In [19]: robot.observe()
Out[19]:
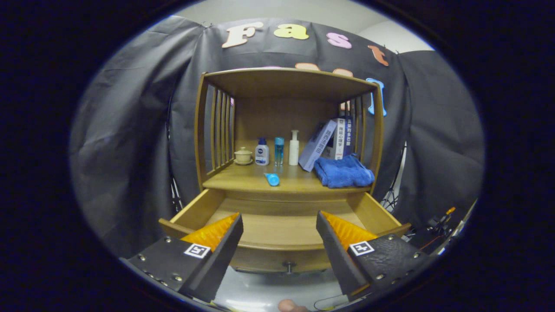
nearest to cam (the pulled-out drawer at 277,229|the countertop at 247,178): the pulled-out drawer
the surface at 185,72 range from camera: 527 millimeters
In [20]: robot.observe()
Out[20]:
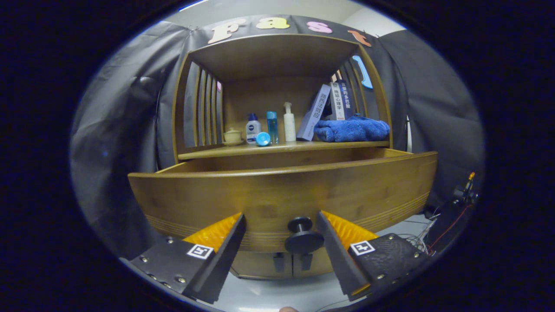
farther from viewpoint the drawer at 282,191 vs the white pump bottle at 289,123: the white pump bottle
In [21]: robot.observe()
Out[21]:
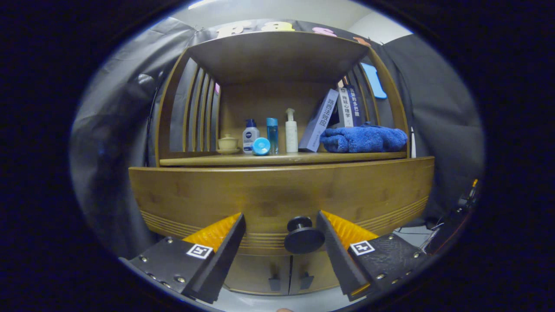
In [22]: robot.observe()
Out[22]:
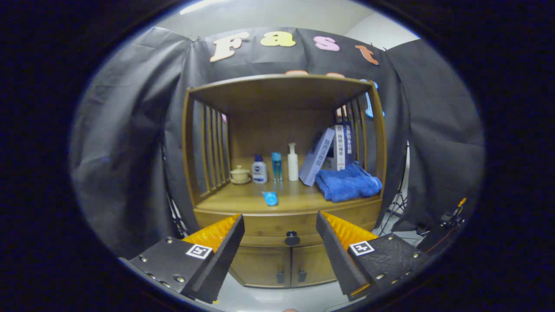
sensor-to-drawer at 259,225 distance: 327 millimeters
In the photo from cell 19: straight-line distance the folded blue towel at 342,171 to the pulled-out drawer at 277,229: 275 millimeters
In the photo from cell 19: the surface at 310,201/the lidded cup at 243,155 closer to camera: the surface at 310,201
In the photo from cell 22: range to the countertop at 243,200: 412 millimeters
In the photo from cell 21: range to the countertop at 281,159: 197 millimeters
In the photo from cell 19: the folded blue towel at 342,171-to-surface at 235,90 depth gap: 125 millimeters
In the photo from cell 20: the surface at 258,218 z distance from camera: 152 millimeters
